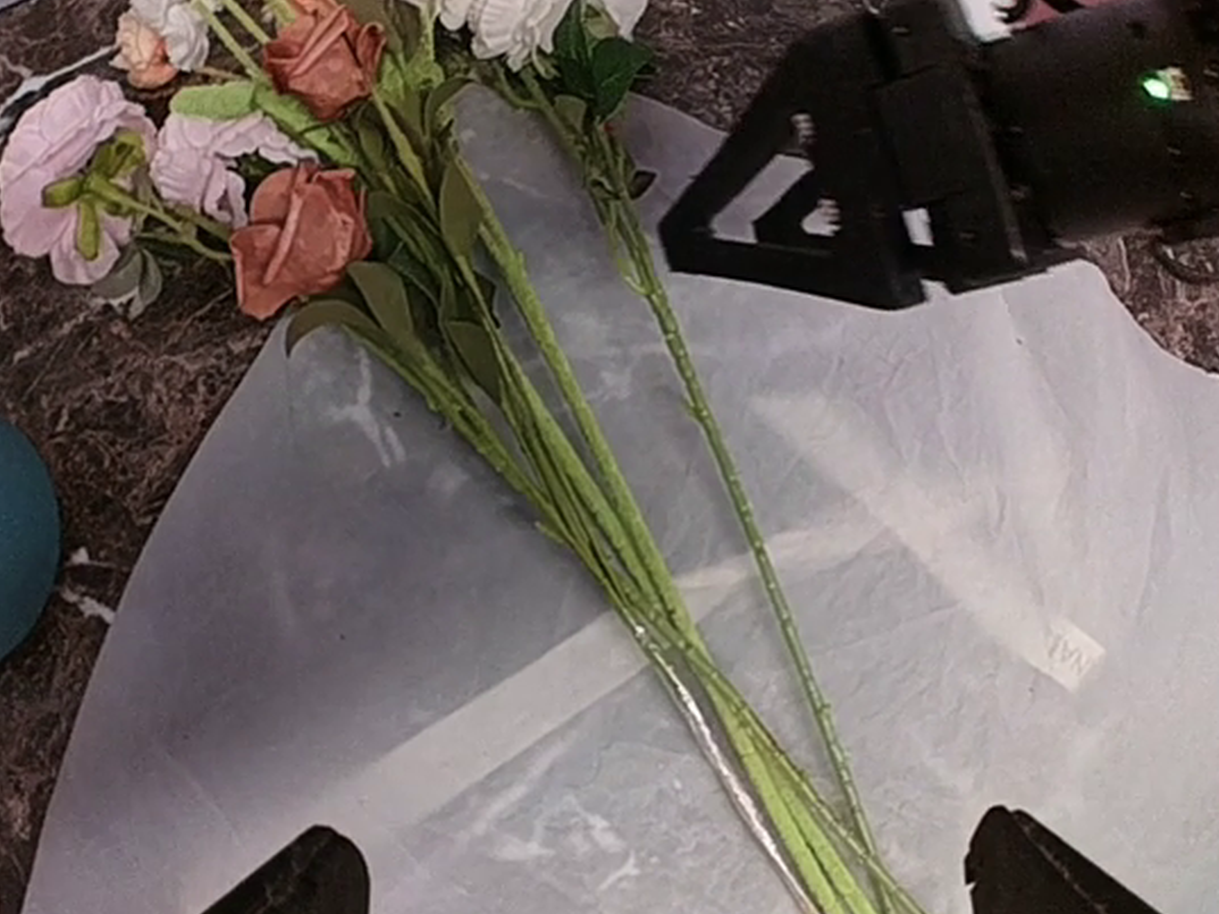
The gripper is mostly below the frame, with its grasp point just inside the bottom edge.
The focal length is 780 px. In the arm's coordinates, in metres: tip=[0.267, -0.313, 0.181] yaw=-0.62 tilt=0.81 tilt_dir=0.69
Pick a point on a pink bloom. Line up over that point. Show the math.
Pink bloom: at (196, 175)
Spot straight below the gripper: (539, 790)
Gap right in the image: about -0.141 m
Gap up in the image: about 0.201 m
Image right, in the arm's axes = (cos(yaw), sin(yaw)) = (cos(-0.62), sin(-0.62)) = (0.814, -0.581)
Image up, in the arm's axes = (-sin(yaw), cos(yaw)) = (0.581, 0.814)
Move = gap right * image right + gap up * image up = -0.141 * (0.814, -0.581) + 0.201 * (0.581, 0.814) = (0.002, 0.246) m
New position = tip + move = (0.267, -0.313) + (0.002, 0.246) = (0.269, -0.067) m
Distance to move = sqrt(0.002^2 + 0.246^2) = 0.246 m
Lined up already (within 0.02 m)? 0.246 >= 0.02, so no
